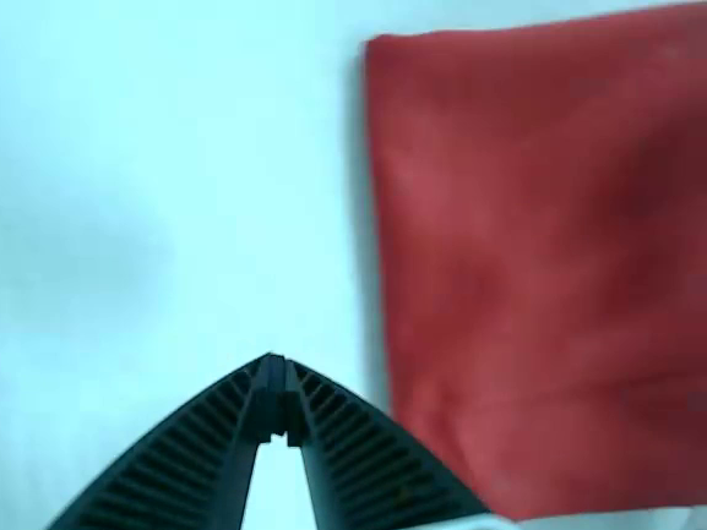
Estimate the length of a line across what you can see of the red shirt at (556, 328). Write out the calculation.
Physical size ≈ 16.3 cm
Edge pixels: (534, 27), (571, 513)
Size in pixels = √((571 − 534)² + (513 − 27)²) = 487 px
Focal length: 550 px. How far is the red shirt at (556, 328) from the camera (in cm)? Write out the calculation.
Depth = focal length × physical size / size in pixels = 550 × 16.3 / 487 = 18.4 cm
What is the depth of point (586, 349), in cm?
18.8
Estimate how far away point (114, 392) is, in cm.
19.6
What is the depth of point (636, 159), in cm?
17.8
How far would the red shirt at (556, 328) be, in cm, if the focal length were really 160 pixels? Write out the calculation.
Depth = focal length × physical size / size in pixels = 160 × 16.3 / 487 = 5.4 cm
